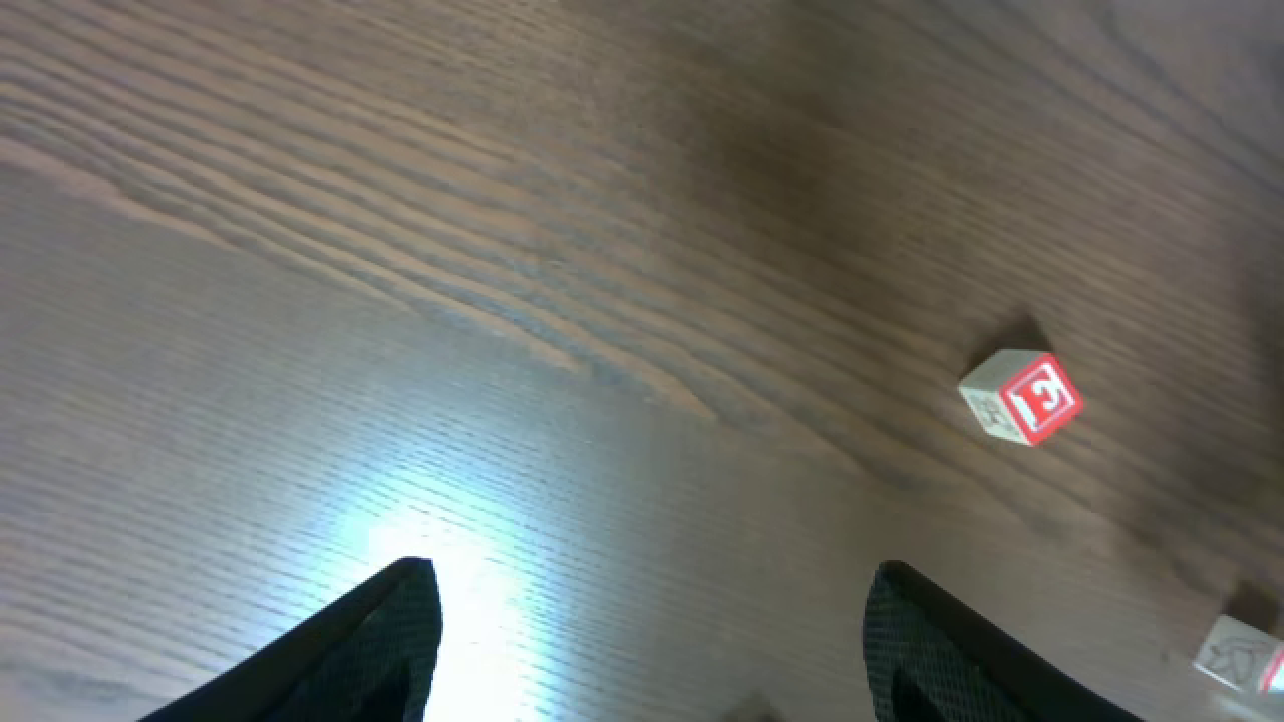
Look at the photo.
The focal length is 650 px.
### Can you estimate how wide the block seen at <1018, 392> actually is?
The block seen at <1018, 392>: about 40 mm.

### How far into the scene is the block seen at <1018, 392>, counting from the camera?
273 mm from the camera.

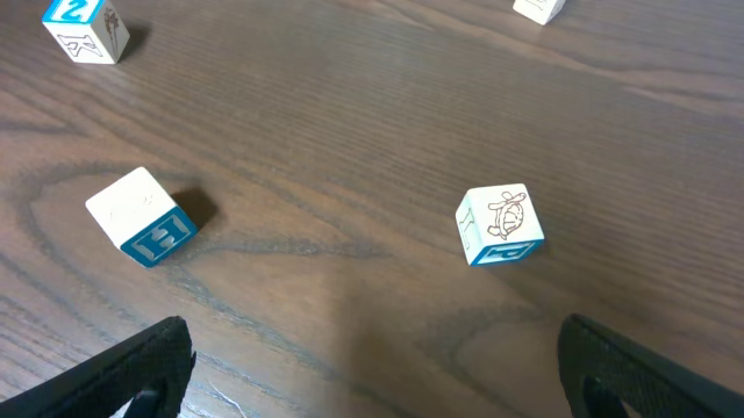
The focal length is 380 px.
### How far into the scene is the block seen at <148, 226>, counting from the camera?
167 mm from the camera.

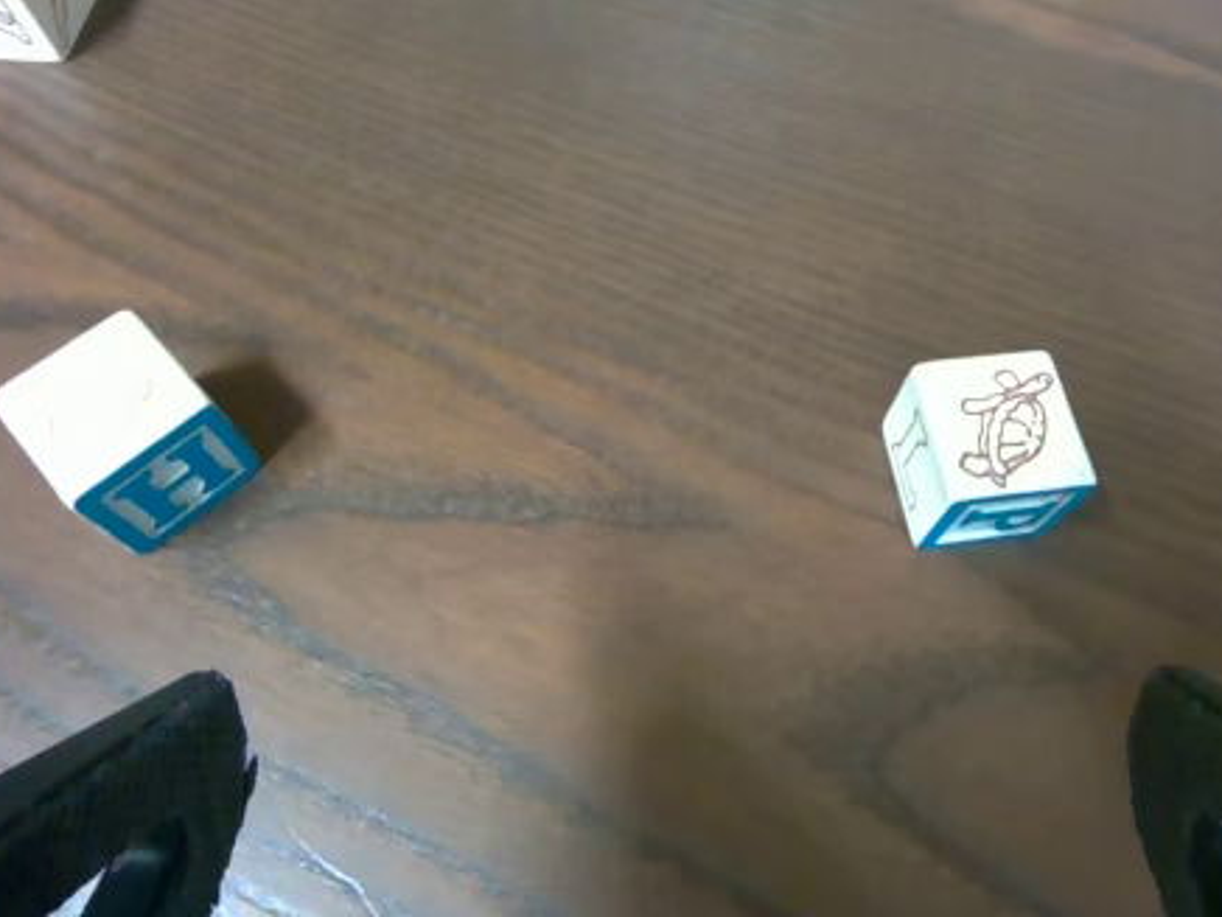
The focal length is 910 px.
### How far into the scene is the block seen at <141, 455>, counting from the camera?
167 mm from the camera.

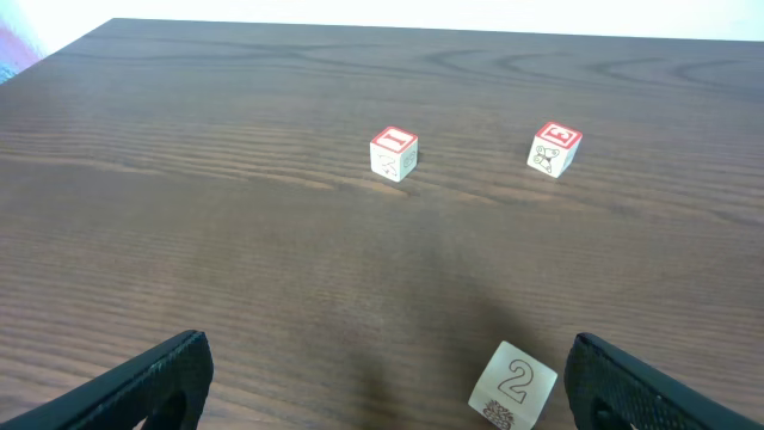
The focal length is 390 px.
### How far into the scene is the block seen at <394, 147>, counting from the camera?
314 mm from the camera.

